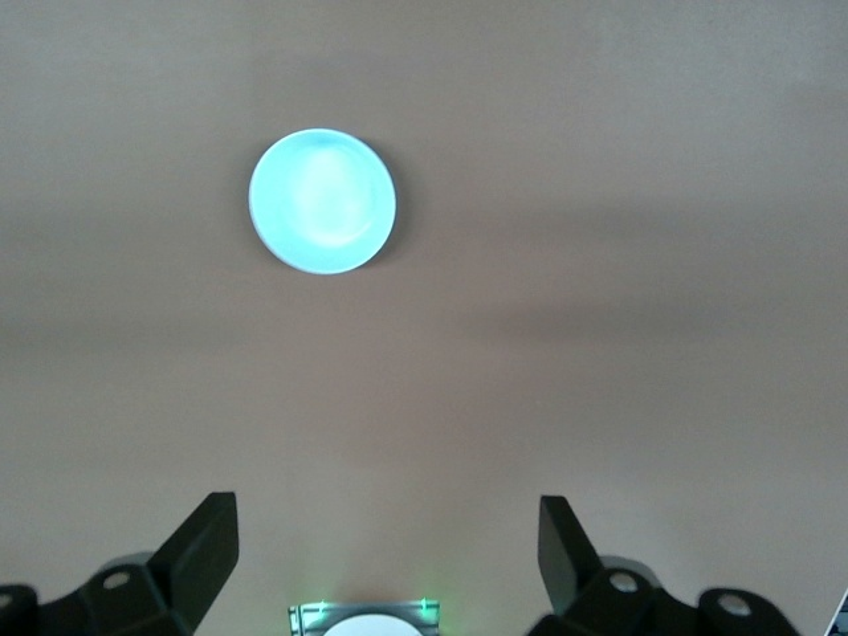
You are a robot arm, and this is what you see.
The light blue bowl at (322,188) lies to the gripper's left.
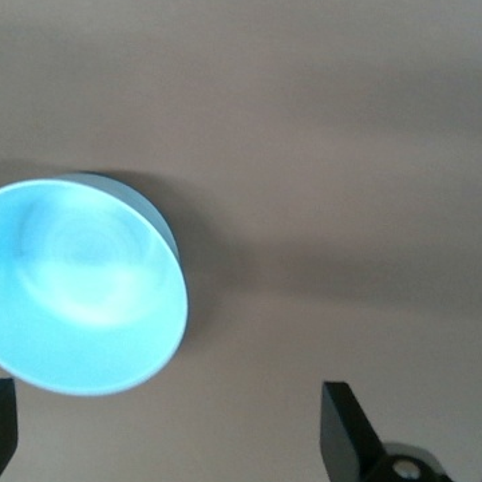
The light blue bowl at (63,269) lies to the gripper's left.
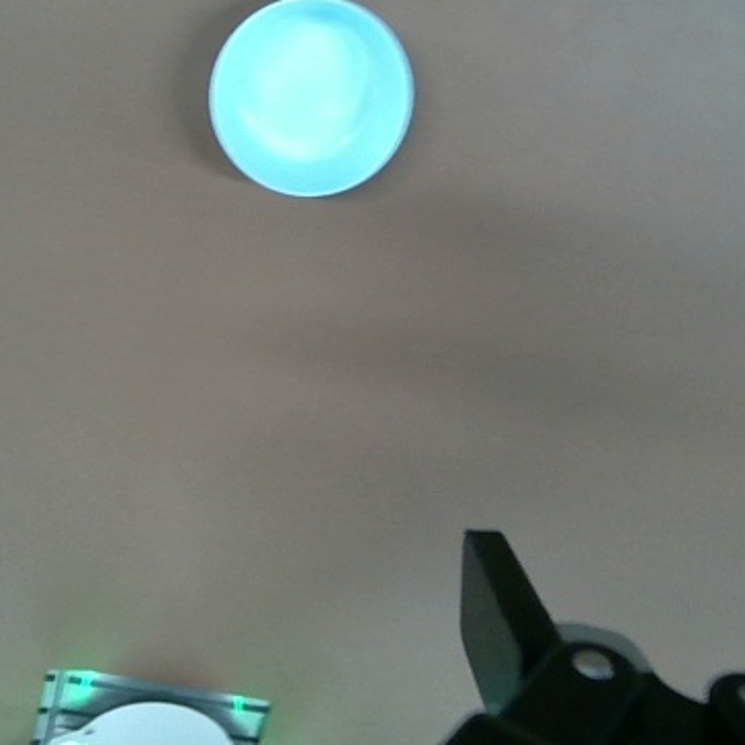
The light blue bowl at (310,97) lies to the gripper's right.
